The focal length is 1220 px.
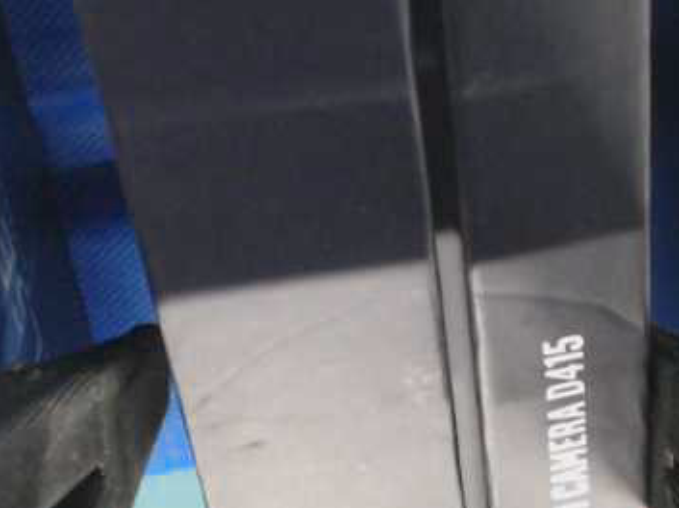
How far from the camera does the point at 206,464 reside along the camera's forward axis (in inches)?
5.51

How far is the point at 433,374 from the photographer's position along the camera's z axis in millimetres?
136

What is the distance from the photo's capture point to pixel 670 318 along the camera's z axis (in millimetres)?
222

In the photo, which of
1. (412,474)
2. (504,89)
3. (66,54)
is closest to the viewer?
(504,89)

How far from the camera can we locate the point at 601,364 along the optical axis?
0.138 m

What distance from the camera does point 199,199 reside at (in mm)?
123

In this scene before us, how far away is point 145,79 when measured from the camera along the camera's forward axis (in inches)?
4.59

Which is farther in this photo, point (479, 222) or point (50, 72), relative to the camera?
point (50, 72)

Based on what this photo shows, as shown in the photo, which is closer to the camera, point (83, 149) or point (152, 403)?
point (152, 403)

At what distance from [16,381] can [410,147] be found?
0.053m

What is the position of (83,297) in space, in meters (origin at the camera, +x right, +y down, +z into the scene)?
(-0.047, 0.008, 0.228)

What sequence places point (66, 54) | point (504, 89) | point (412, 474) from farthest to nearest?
point (66, 54) → point (412, 474) → point (504, 89)

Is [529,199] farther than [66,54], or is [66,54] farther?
[66,54]

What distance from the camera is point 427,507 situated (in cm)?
14.6

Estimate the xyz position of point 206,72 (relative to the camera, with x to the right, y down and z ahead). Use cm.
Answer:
(-1.2, -1.7, 11.7)

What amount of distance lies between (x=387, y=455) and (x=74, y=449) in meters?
0.036

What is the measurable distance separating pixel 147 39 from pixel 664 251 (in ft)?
0.432

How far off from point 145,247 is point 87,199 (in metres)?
0.099

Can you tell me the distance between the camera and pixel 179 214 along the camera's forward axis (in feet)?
0.405

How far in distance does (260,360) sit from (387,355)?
14 mm

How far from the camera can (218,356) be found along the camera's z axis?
133 mm

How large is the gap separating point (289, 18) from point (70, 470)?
0.054 meters

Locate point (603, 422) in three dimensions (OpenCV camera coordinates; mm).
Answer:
(31, 20, 142)
